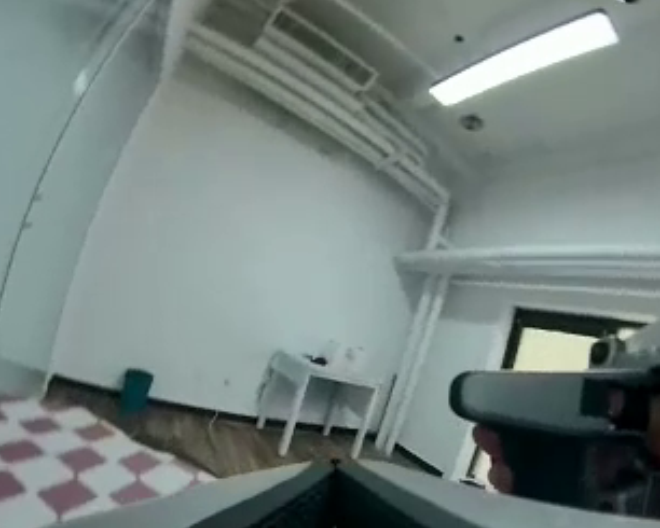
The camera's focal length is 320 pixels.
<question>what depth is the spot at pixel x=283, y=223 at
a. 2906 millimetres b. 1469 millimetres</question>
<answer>a. 2906 millimetres</answer>
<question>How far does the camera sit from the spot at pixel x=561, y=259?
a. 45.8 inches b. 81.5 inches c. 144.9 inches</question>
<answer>b. 81.5 inches</answer>
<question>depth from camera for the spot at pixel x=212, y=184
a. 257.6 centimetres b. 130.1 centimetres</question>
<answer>a. 257.6 centimetres</answer>
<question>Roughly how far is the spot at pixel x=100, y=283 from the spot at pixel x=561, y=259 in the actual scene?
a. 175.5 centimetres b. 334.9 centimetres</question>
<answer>b. 334.9 centimetres</answer>
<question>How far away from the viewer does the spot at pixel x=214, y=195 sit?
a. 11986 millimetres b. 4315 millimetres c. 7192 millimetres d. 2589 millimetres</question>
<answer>d. 2589 millimetres</answer>
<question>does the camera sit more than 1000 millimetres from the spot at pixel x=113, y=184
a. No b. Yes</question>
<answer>b. Yes</answer>
